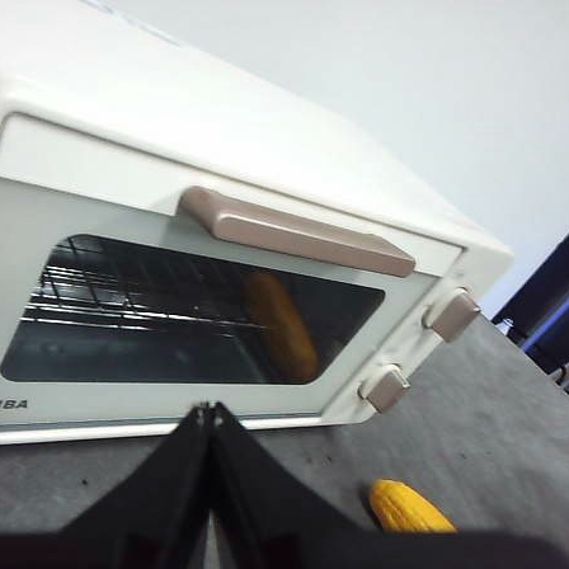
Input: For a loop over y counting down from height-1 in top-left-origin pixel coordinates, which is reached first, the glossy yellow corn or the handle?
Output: the glossy yellow corn
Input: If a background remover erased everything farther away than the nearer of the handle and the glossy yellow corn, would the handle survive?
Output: yes
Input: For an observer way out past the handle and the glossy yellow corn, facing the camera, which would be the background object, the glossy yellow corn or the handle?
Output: the handle
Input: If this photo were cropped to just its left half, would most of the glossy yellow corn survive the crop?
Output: no
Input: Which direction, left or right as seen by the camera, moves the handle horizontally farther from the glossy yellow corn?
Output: left
